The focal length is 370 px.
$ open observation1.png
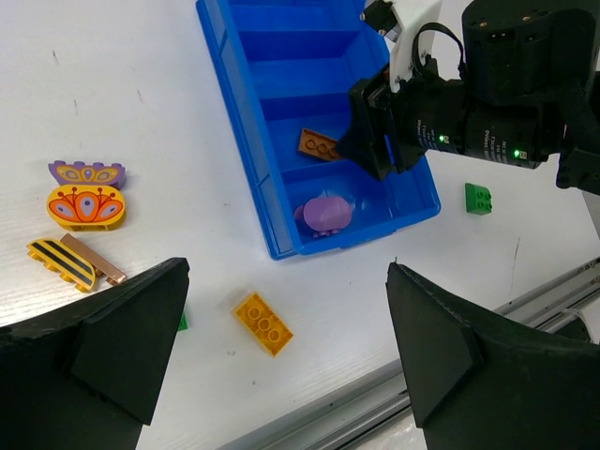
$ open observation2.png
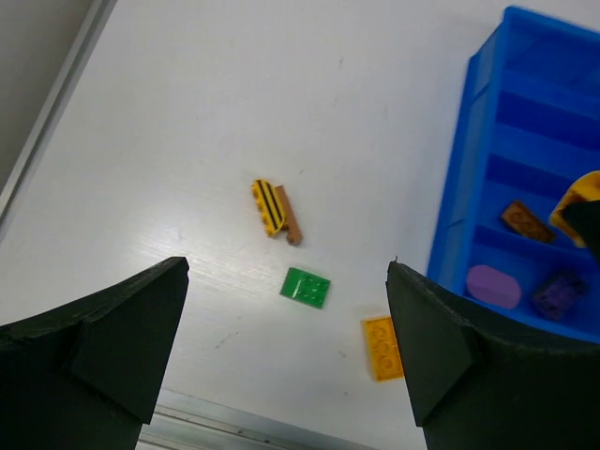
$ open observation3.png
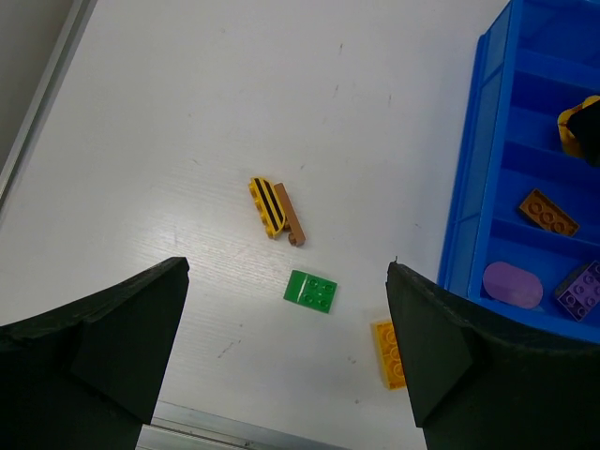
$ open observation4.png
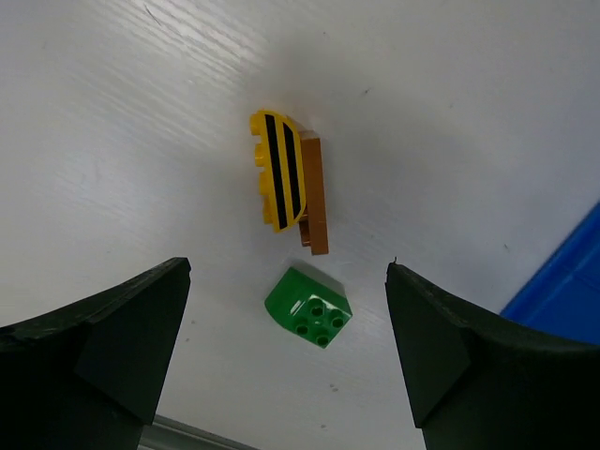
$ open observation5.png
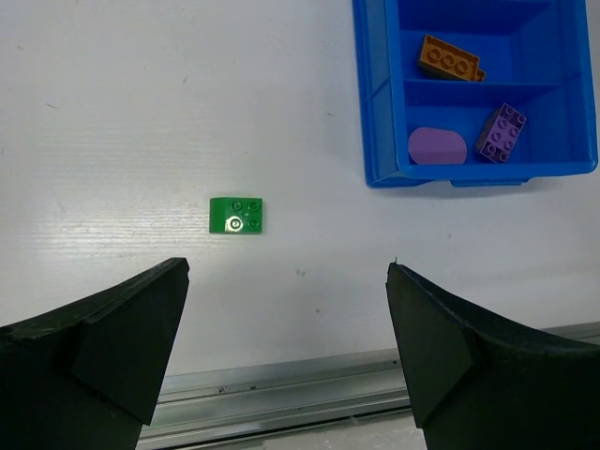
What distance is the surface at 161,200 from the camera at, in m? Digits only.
0.334
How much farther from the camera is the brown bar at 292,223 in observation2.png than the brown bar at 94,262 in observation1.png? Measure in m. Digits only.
0.066
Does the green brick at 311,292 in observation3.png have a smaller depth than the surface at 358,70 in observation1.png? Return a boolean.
True
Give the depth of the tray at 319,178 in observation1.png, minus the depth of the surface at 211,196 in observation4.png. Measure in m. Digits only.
0.246
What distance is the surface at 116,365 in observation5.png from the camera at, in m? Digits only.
0.094
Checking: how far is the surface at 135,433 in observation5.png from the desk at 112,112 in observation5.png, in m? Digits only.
0.303
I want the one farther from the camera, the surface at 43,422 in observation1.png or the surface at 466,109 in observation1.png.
surface at 466,109 in observation1.png
